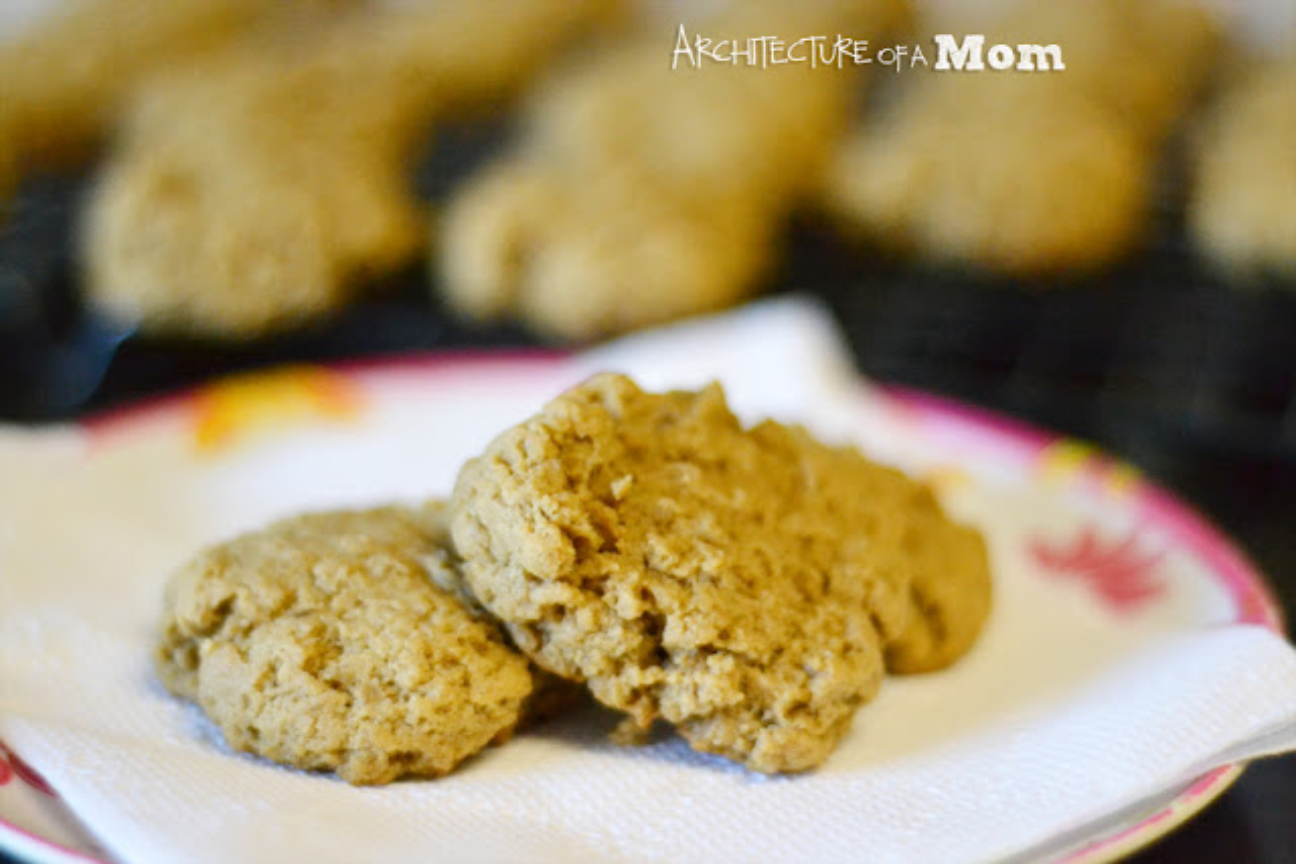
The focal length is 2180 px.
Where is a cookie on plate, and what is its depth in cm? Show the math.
Position in the image: (687, 565)
Edge pixels: (472, 460), (881, 670)
Apparent size = √((881 − 472)² + (670 − 460)²) = 460 px
Physical size ≈ 6.3 cm
Distance = focal length × physical size / apparent size = 2180 × 6.3 / 460 = 29.9 cm
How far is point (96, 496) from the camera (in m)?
0.36
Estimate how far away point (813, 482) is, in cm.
31.9
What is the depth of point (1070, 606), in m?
0.35
